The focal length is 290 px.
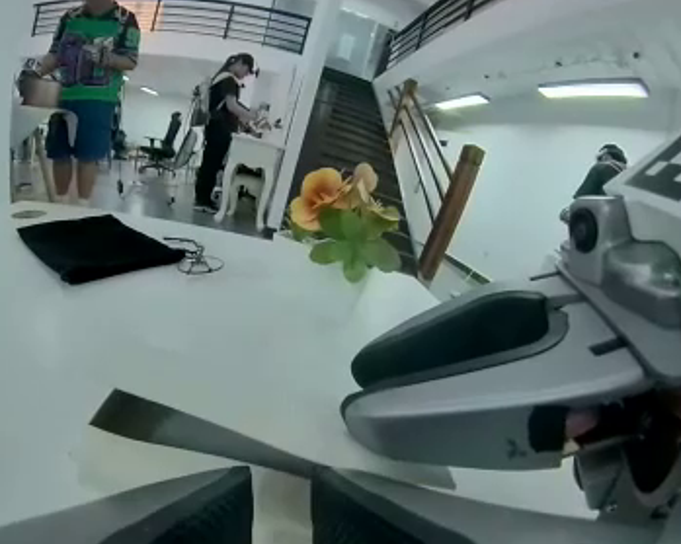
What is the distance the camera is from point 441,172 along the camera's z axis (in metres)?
3.060

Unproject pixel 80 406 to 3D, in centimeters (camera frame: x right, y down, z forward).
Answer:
(-13.3, 6.7, 10.5)

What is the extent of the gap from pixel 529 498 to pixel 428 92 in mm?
5281

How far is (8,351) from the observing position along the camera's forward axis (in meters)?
0.108

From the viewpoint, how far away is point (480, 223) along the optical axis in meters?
3.868

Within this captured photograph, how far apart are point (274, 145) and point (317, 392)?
7.929ft

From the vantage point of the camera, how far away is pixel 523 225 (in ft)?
10.678

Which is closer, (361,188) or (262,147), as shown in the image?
(361,188)

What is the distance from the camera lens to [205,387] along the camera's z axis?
15.5 cm

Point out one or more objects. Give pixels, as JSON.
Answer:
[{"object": "glasses case", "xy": [198, 429]}]

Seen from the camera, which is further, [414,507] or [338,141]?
[338,141]

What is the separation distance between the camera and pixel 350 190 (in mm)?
254

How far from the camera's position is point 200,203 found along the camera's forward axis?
2.673 meters

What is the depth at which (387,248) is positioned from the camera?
262 millimetres

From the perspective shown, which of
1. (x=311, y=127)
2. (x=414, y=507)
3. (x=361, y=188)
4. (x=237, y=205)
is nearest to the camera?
(x=414, y=507)

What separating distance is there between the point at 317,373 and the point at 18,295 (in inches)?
10.16

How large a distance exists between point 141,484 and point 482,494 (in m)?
0.198

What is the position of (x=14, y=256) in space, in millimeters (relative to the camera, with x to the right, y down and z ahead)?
(-338, -34, 201)
